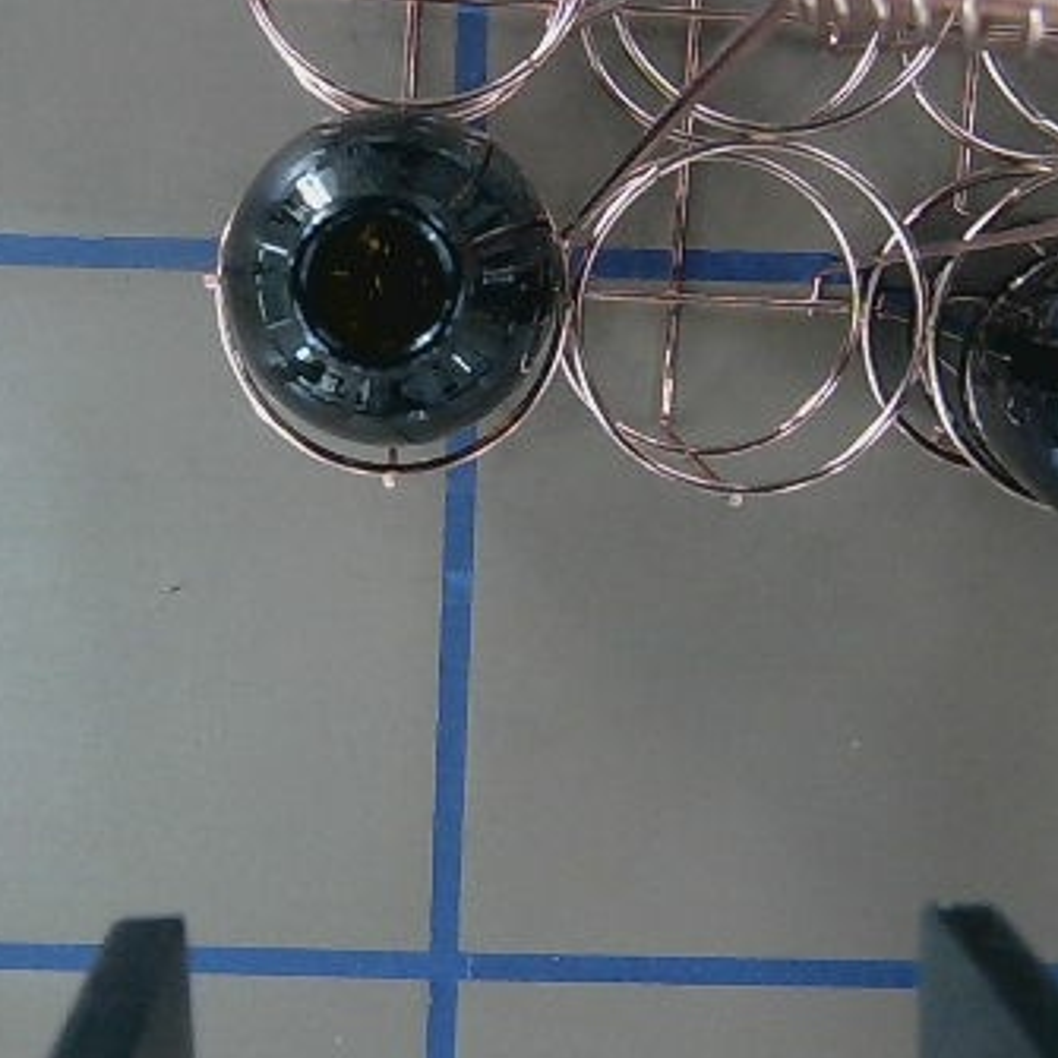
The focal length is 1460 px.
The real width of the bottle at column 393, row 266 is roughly 7.3 cm.
